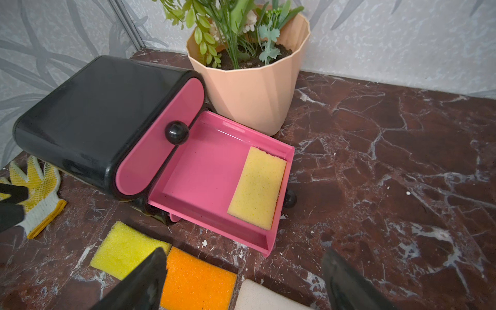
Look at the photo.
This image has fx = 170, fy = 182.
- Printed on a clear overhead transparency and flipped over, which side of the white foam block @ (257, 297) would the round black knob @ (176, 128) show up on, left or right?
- Right.
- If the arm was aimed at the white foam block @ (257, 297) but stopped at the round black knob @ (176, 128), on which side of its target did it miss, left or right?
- Left.
